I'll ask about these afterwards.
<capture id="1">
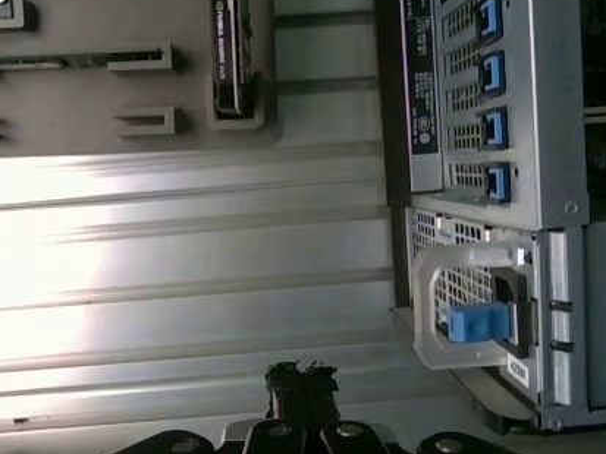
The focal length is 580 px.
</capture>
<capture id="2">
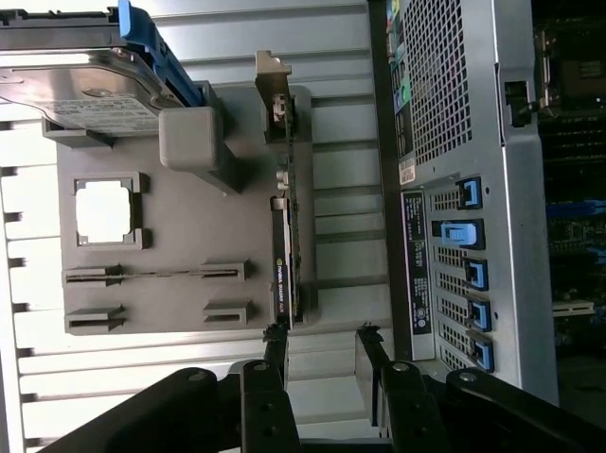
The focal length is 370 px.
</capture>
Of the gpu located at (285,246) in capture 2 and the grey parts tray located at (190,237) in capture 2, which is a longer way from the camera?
Seen from the camera, of the gpu located at (285,246) in capture 2 and the grey parts tray located at (190,237) in capture 2 the further one is the grey parts tray.

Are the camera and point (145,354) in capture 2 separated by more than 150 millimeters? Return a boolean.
true

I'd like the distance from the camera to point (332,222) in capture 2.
The scene depth at point (332,222) in capture 2 is 327 millimeters.

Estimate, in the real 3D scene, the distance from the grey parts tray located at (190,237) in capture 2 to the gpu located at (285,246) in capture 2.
The distance from the grey parts tray located at (190,237) in capture 2 to the gpu located at (285,246) in capture 2 is 110 millimeters.

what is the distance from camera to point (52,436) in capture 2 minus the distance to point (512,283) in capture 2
With point (512,283) in capture 2 set to zero depth, point (52,436) in capture 2 sits at 168 millimeters.

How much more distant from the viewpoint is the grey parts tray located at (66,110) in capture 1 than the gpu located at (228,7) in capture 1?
The depth gap between the gpu located at (228,7) in capture 1 and the farther grey parts tray located at (66,110) in capture 1 is 69 millimeters.

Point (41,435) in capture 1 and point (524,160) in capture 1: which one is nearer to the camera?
Of point (524,160) in capture 1 and point (41,435) in capture 1, the one nearer the lens is point (524,160) in capture 1.

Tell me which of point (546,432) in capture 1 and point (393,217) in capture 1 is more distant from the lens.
Of point (546,432) in capture 1 and point (393,217) in capture 1, the camera is farther from point (393,217) in capture 1.

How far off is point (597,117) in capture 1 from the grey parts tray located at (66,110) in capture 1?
As the crow flies, the grey parts tray located at (66,110) in capture 1 to point (597,117) in capture 1 is 308 millimeters.

